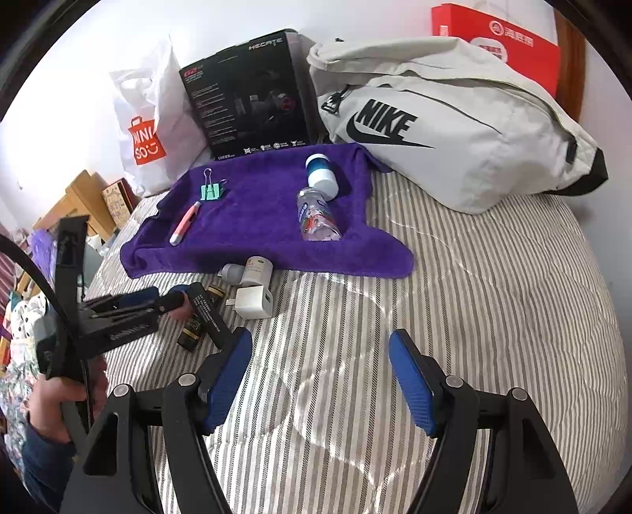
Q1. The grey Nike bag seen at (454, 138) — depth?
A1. The estimated depth of the grey Nike bag seen at (454, 138) from the camera is 19.9 cm.

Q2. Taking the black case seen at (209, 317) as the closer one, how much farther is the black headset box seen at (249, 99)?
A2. The black headset box seen at (249, 99) is farther from the camera than the black case seen at (209, 317) by 11.2 cm.

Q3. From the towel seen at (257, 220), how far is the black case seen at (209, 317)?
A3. The estimated distance from the black case seen at (209, 317) to the towel seen at (257, 220) is 14.5 cm.

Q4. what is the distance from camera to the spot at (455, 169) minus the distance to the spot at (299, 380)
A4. The depth of the spot at (455, 169) exceeds that of the spot at (299, 380) by 3.2 cm.

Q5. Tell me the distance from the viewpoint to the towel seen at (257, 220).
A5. The towel seen at (257, 220) appears at a camera distance of 31.0 cm.

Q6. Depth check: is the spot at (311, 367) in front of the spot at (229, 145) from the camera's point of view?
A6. yes

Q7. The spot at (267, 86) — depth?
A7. From the viewpoint of this photo, the spot at (267, 86) is 31.4 cm away.

